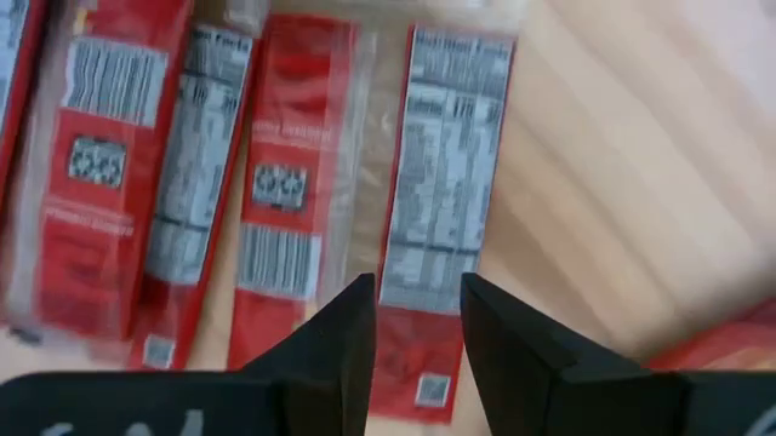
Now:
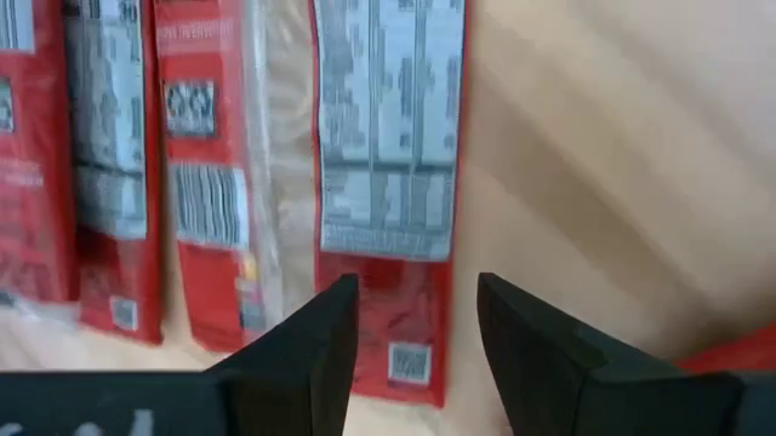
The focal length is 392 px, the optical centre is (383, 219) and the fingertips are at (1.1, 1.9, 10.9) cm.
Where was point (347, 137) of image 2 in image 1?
[412, 226]
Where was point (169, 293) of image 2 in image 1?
[199, 337]
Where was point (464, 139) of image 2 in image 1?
[486, 235]
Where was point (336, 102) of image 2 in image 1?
[407, 201]
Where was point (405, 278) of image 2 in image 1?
[439, 327]
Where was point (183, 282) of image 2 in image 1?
[230, 327]
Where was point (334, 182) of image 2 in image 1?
[395, 255]
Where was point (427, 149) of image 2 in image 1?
[466, 239]
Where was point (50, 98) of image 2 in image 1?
[154, 163]
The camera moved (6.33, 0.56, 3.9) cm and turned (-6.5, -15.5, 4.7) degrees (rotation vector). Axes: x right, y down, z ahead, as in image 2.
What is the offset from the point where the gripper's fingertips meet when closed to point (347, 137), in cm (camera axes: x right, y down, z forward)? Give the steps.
Match in image 1: (412, 226)
Lens distortion: small
Without the rotation = (412, 226) rotated by (6.5, 15.5, -4.7) degrees = (523, 173)
Shift in x = 523 - 347 = 176 px
Pixels from centre = 523 - 383 = 140 px
Depth = (focal length · move right - pixels from centre · move ahead) / shift = (392 · 6.33 - 140 · 3.9) / 176 = (2481.36 - 546) / 176 = 1935.36 / 176 = 11.0 cm
Right of the camera = (x - centre x) · depth / focal length = (347 - 383) · 11.0 / 392 = -1.0 cm
Down from the camera = (y - centre y) · depth / focal length = (137 - 219) · 11.0 / 392 = -2.3 cm
Offset = (right, down, depth) - fingertips = (-1.0, -2.3, 11.0) - (1.1, 1.9, 10.9) = (-2.1, -4.2, 0.1) cm
Is that point where the fingertips would close? no
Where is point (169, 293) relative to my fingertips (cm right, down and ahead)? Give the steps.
Match in image 1: (199, 337)
Lens distortion: small
Without the rotation = (199, 337) rotated by (6.5, 15.5, -4.7) degrees = (327, 291)
Shift in x = 327 - 169 = 158 px
Pixels from centre = 327 - 383 = -56 px
Depth = (focal length · move right - pixels from centre · move ahead) / shift = (392 · 6.33 - (-56) · 3.9) / 158 = (2481.36 - (-218.4)) / 158 = 2699.76 / 158 = 17.1 cm
Right of the camera = (x - centre x) · depth / focal length = (169 - 383) · 17.1 / 392 = -9.3 cm
Down from the camera = (y - centre y) · depth / focal length = (293 - 219) · 17.1 / 392 = 3.2 cm
Offset = (right, down, depth) - fingertips = (-9.3, 3.2, 17.1) - (1.1, 1.9, 10.9) = (-10.4, 1.3, 6.2) cm
Is that point where the fingertips would close? no
